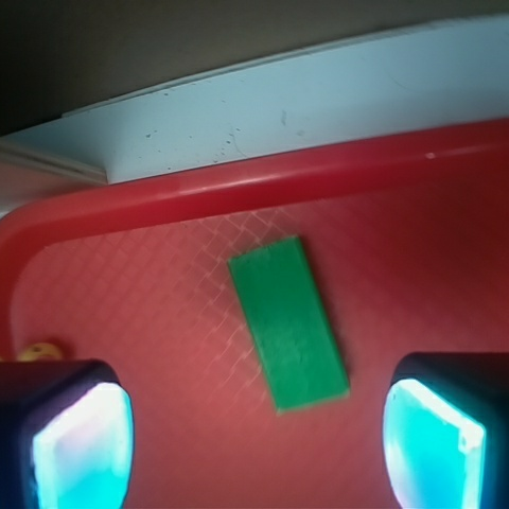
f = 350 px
- I'd like to know the width of the small flat matte green block. [centimetres] Return JSON.
- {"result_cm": 3.0}
- Along its longest axis, how long is the small flat matte green block, in centimetres? Return JSON.
- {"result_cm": 6.5}
